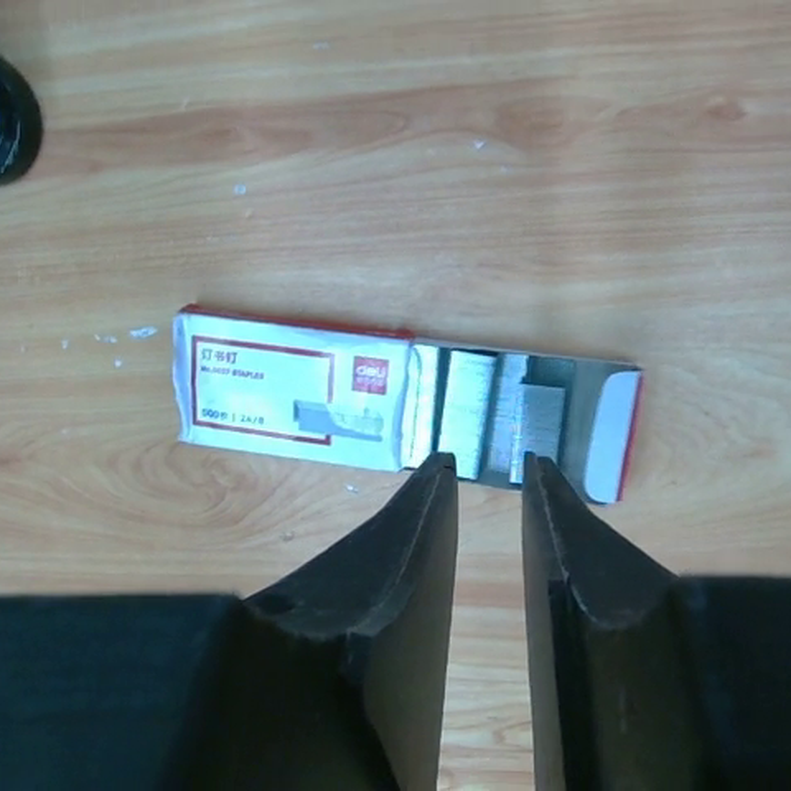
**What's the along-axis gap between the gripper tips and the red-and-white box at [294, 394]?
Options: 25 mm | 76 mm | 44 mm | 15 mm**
44 mm

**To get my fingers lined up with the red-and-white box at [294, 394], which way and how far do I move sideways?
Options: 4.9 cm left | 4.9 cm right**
4.9 cm left

